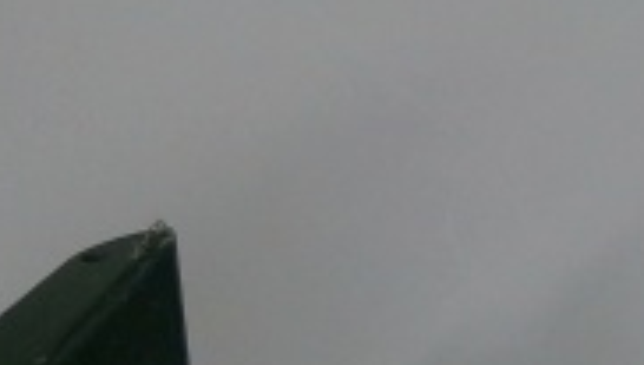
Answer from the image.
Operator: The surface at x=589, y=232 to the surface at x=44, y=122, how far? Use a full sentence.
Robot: The distance from the surface at x=589, y=232 to the surface at x=44, y=122 is 13.4 cm.
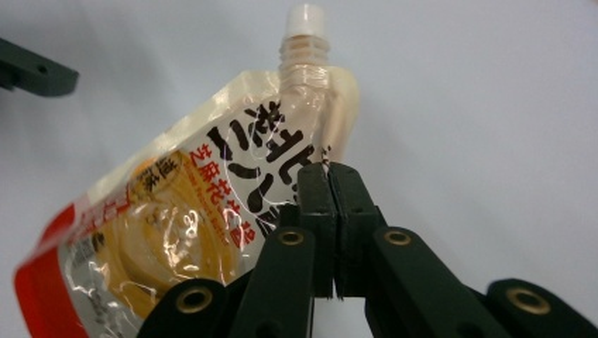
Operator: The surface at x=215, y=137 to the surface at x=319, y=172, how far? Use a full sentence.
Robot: The distance from the surface at x=215, y=137 to the surface at x=319, y=172 is 3.7 cm.
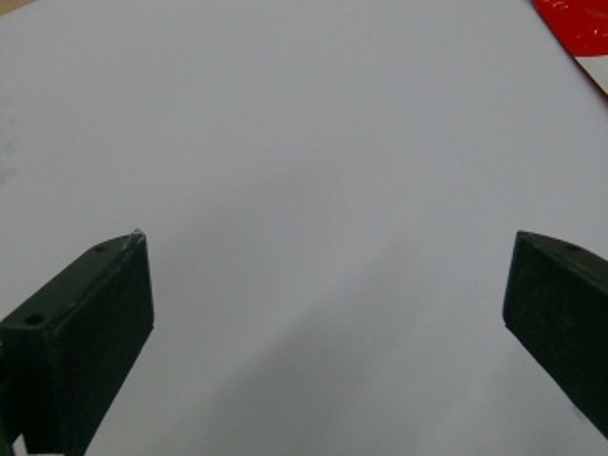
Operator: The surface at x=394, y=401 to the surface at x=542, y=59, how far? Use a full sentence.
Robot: The distance from the surface at x=394, y=401 to the surface at x=542, y=59 is 19.7 cm.
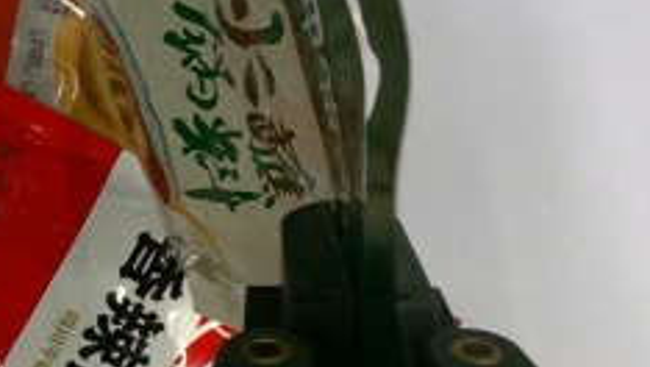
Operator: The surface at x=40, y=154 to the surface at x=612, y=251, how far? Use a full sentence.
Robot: The distance from the surface at x=40, y=154 to the surface at x=612, y=251 is 26.7 cm.
